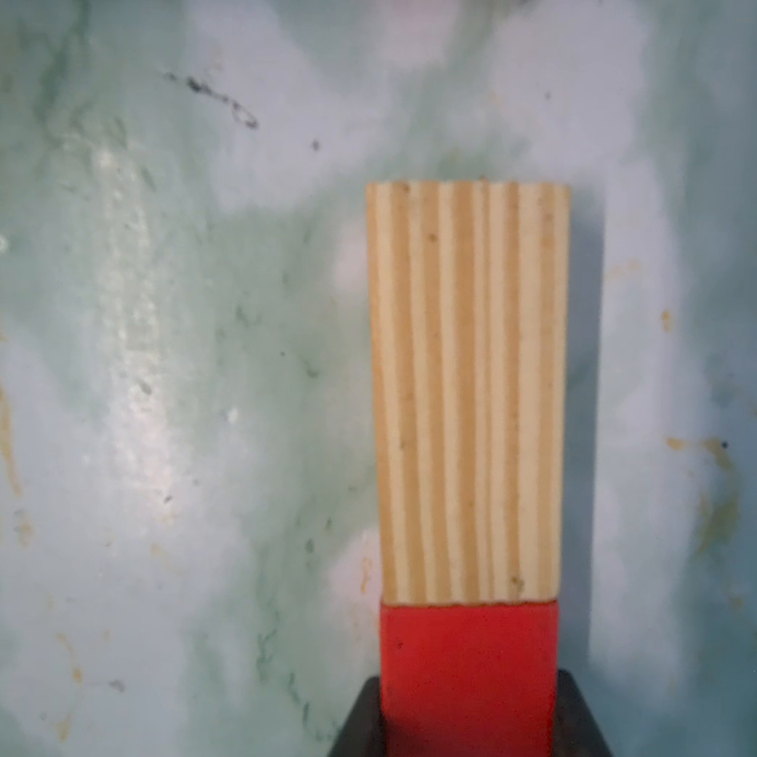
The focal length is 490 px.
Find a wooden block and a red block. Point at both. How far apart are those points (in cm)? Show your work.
Wooden block: at (469, 243), depth ≈ 6.8 cm
Red block: at (469, 667), depth ≈ 7.8 cm
Offset in the image plane ≈ 6.0 cm
Depth offset = 7.8 − 6.8 = 1.0 cm
Straight-line distance = √(offset in the image plane² + depth offset²) = √(6.0² + 1.0²) = 6.1 cm
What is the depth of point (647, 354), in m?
0.09
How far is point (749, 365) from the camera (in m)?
0.09
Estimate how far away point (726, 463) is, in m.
0.09
